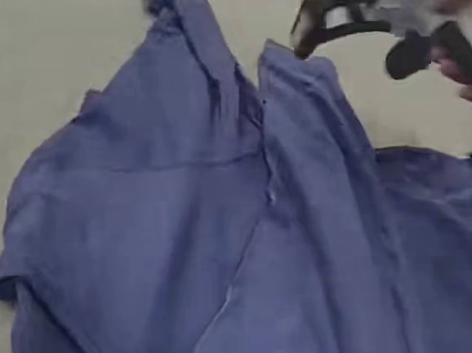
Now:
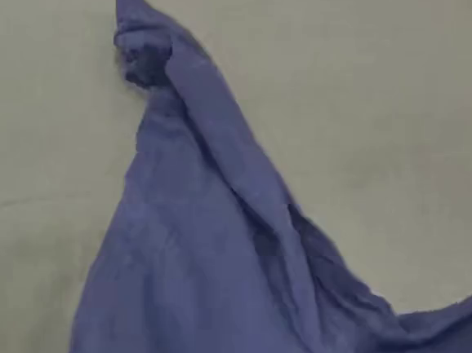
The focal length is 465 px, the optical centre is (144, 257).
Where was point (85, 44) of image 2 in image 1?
out of view
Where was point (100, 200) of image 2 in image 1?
[117, 62]
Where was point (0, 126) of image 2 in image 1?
[55, 21]
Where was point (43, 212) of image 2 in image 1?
[77, 62]
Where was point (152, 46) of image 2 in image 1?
out of view
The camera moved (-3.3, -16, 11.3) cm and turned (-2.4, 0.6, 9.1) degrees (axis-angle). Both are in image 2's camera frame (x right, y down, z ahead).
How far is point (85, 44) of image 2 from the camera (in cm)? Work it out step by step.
In image 1: out of view, so can't triangulate
Depth ≈ 41.9 cm
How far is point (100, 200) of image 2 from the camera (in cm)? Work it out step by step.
In image 1: (117, 62)
Lens distortion: too large to triangulate
Depth ≈ 29.6 cm
